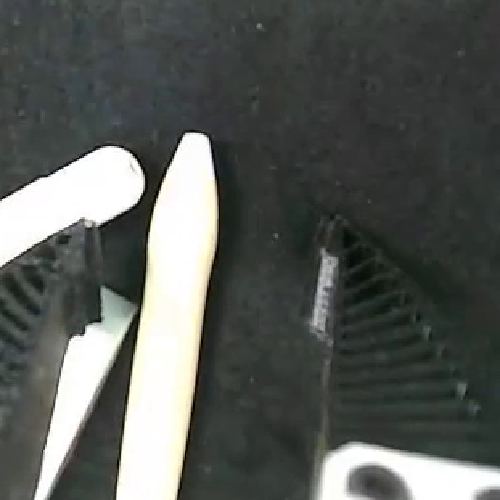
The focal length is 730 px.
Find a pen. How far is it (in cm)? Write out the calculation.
Location: (174, 331)
Endpoints: (136, 333), (200, 341)
Size in the image = √((200 - 136)² + (341 - 333)²) = 64 px
True size ≈ 1.2 cm
Distance from the camera = focal length × true size / size in the image = 730 × 1.2 / 64 = 13.7 cm
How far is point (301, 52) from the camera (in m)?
0.122
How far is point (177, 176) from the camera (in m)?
0.128
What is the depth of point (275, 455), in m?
0.142
